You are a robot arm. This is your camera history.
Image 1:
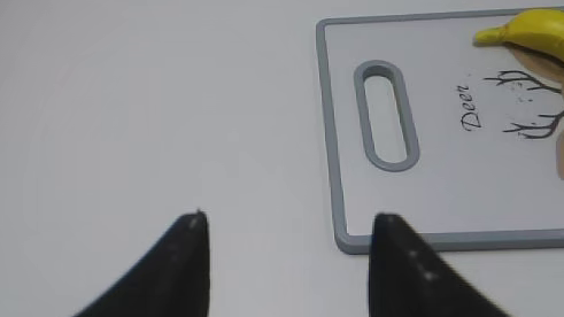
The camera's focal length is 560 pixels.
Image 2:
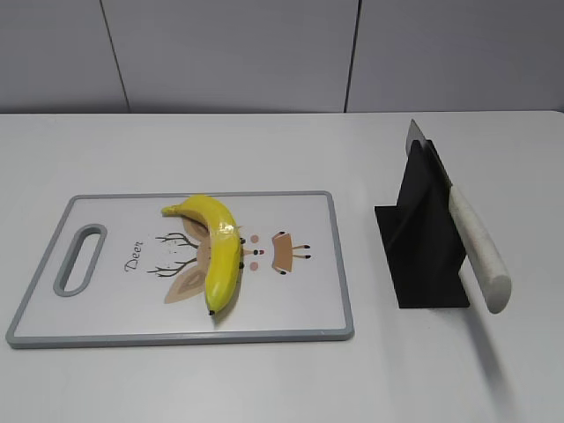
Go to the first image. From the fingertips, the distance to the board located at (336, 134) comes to 32.1 centimeters.
